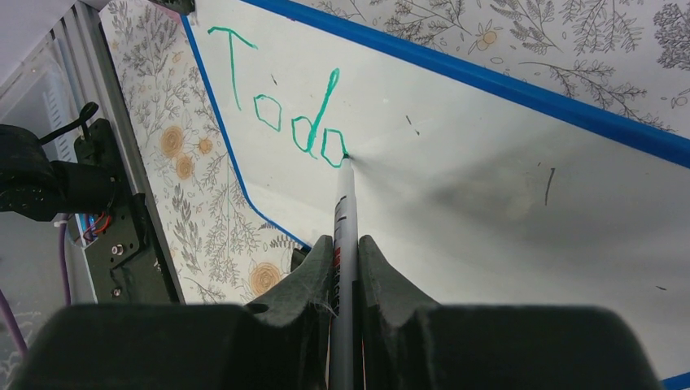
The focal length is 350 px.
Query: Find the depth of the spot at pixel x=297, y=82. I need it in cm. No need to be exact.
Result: 18 cm
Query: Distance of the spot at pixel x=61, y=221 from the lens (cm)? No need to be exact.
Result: 50 cm
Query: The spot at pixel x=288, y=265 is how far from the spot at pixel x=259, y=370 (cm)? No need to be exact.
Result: 32 cm
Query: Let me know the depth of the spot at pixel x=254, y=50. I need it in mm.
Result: 187 mm
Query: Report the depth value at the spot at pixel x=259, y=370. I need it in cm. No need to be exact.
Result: 4 cm
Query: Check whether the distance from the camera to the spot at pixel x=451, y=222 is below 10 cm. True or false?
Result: false
